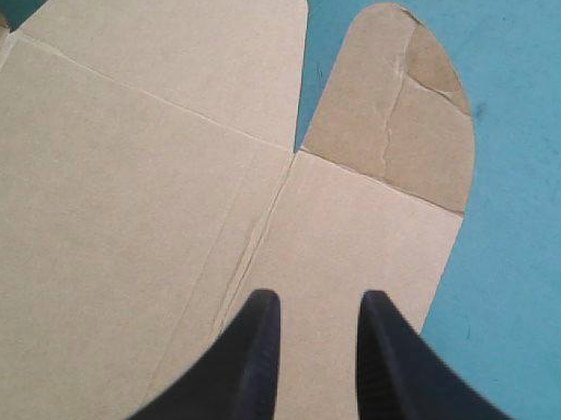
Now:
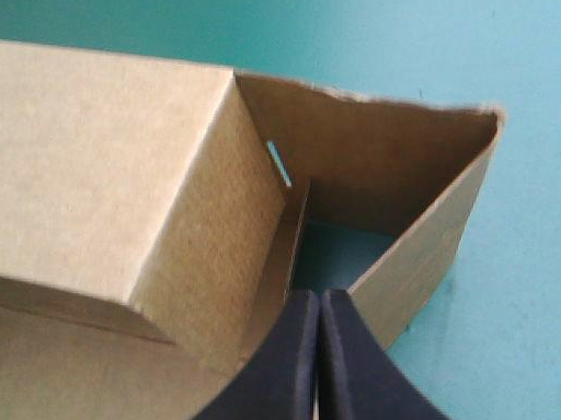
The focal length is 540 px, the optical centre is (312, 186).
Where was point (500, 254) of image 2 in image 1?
[542, 83]
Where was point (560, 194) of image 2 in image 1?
out of view
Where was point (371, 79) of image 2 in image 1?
out of view
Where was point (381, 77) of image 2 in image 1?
out of view
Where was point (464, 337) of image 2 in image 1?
[484, 164]
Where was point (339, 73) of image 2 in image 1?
out of view
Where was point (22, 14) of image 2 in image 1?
out of view
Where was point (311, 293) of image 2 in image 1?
on the gripper
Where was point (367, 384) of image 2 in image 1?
on the gripper
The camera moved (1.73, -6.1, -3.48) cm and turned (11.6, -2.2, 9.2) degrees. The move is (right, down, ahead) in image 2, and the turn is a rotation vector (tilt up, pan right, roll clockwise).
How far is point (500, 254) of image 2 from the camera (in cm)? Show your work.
Match in image 1: (542, 83)
Lens distortion: small
Without the rotation = (542, 83) rotated by (-11.6, 2.2, -9.2) degrees = (550, 156)
Disparity in y = 156 − 254 = -98 px
Pixels from centre = 156 − 186 = -30 px
Depth = (focal length × move down − pixels from centre × move ahead) / disparity = (540 × (-6.1) − (-30) × (-3.48)) / (-98) = (-3294 − 104.4) / (-98) = -3398.4 / (-98) = 34.7 cm
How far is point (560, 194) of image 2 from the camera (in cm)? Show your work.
Match in image 1: out of view, so can't triangulate
Depth ≈ 36.0 cm
